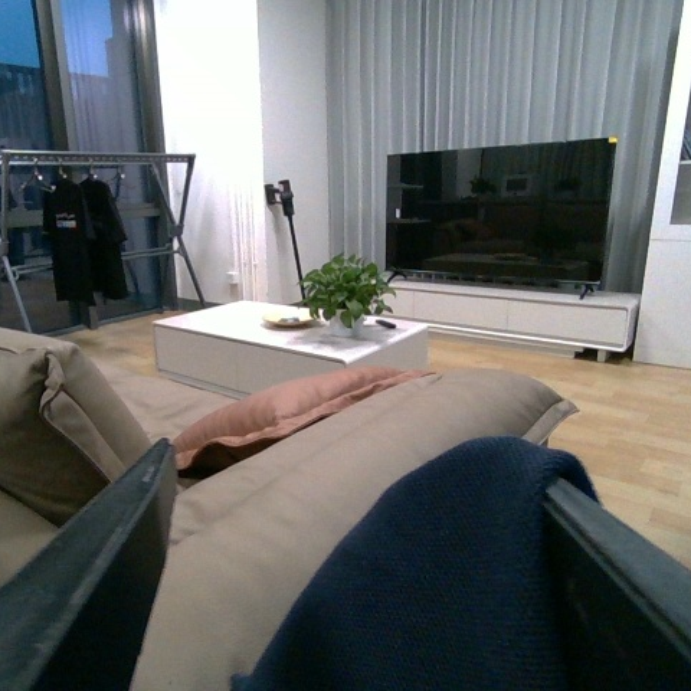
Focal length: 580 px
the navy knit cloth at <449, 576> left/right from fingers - Right by 1.7 centimetres.
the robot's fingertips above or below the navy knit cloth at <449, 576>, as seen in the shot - Above.
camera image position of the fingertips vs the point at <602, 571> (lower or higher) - Higher.
